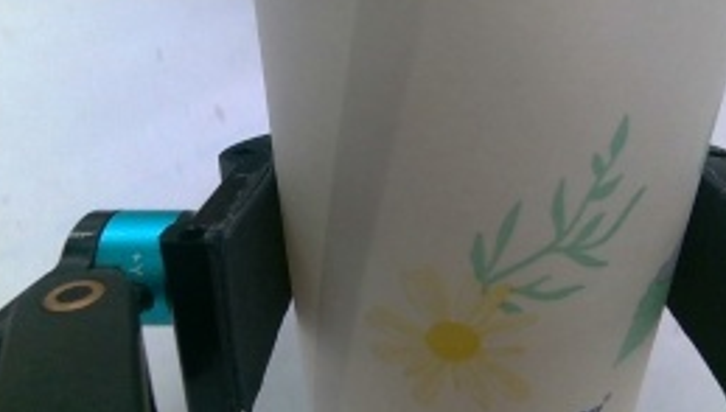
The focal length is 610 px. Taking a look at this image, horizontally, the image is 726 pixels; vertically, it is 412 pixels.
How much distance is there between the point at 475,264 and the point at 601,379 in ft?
0.08

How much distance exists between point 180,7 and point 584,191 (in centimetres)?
20.3

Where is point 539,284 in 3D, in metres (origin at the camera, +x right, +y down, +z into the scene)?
(0.018, 0.008, 0.062)

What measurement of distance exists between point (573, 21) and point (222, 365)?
5.3cm

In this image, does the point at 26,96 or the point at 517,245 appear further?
the point at 26,96

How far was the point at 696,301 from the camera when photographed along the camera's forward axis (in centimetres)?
7.5

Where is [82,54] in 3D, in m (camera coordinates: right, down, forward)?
(-0.093, -0.051, 0.209)

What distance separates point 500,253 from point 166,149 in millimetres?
136

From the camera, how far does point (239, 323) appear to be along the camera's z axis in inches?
2.86

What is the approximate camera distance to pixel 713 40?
0.185 feet

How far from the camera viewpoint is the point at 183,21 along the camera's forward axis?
220 millimetres

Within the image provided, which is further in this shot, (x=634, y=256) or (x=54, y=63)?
(x=54, y=63)

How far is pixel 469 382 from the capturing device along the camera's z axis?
0.226ft

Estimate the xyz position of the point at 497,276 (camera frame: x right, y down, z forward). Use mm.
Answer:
(14, 7, 62)

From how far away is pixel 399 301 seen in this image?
0.07m

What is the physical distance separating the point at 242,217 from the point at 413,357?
25 millimetres

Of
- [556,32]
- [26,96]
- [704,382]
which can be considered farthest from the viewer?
[26,96]

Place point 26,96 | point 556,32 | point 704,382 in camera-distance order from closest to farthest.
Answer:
point 556,32, point 704,382, point 26,96

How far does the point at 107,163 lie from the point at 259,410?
0.09 m

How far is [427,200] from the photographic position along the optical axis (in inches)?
2.36

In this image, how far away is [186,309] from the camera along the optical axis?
0.234 feet

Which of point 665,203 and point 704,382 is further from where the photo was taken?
point 704,382

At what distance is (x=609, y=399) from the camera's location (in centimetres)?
7.5
